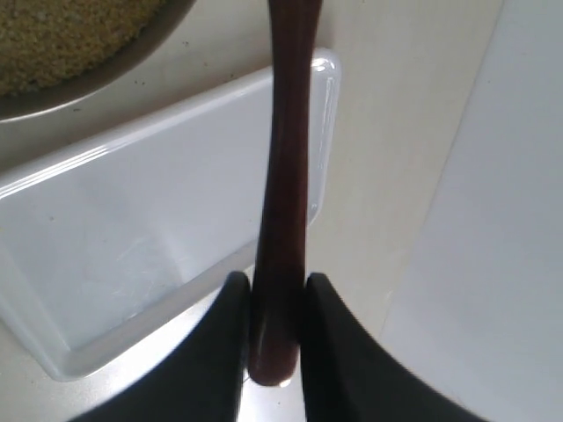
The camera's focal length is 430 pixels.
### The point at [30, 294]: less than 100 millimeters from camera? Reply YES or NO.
NO

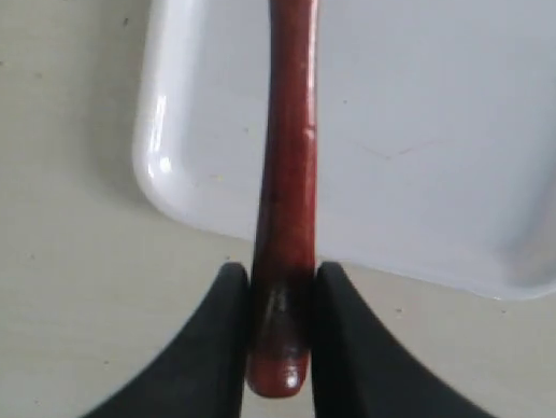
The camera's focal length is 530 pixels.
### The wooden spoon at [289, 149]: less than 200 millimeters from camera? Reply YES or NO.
YES

